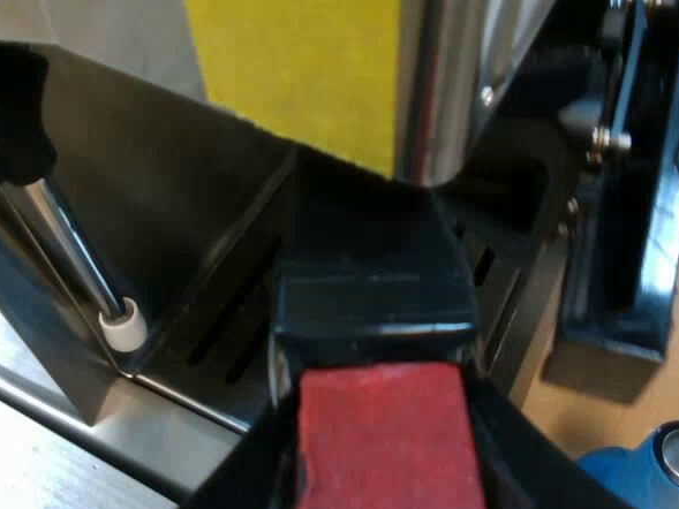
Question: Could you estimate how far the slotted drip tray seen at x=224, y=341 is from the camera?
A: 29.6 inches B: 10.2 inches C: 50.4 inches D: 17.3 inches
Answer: B

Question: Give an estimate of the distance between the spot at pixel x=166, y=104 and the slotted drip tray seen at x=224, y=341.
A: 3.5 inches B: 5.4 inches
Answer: A

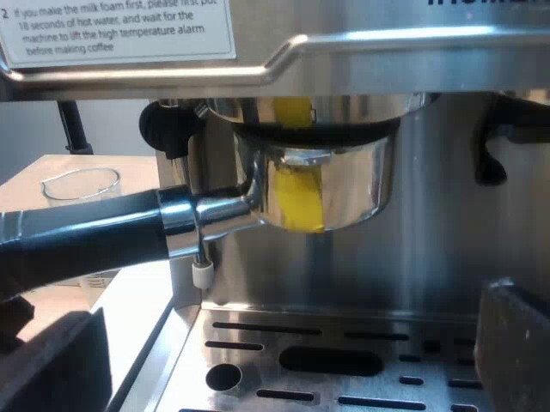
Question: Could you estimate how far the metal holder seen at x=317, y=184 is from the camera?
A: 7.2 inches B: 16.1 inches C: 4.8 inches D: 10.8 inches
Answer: A

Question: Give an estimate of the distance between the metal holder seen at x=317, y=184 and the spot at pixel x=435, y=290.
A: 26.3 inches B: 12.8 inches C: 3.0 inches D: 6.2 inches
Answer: D

